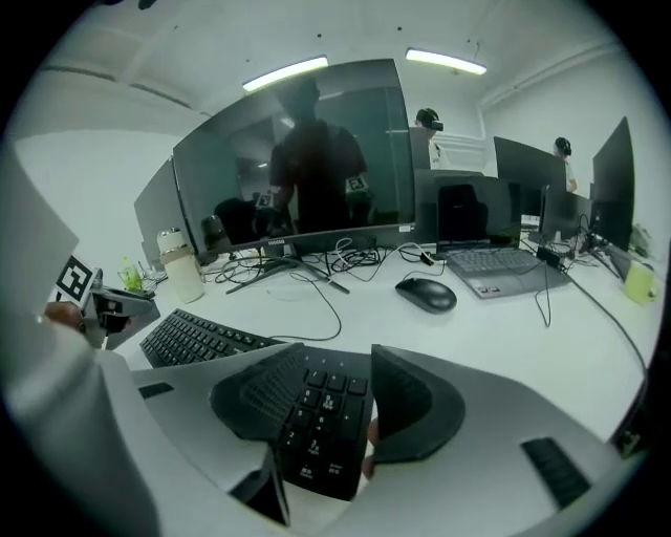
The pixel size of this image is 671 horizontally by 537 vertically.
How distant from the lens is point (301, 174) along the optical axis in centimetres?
29.8

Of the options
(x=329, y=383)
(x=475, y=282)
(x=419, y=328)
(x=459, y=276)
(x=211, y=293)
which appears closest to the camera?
(x=329, y=383)

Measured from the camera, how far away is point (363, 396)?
4.26 inches

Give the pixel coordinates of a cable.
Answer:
(338, 318)

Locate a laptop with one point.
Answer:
[509,272]

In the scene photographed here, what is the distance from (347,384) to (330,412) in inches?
1.11

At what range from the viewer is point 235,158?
293mm

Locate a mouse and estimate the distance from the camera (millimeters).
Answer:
(426, 294), 224 millimeters

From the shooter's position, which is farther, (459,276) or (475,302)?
(459,276)

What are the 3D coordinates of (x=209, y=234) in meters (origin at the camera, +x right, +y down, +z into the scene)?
(-0.381, -0.097, 0.390)

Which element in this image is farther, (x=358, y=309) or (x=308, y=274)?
(x=308, y=274)

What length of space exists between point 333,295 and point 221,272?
50.2 centimetres

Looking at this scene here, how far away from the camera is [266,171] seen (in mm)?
302

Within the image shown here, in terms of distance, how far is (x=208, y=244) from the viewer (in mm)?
403

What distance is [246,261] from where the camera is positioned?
0.59 meters

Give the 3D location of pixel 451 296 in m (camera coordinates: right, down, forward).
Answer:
(0.172, 0.044, 0.207)

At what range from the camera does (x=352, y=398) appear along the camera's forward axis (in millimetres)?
108

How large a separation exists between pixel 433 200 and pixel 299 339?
20.59 inches

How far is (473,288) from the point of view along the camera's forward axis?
9.47 inches

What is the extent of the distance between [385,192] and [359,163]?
0.08 m
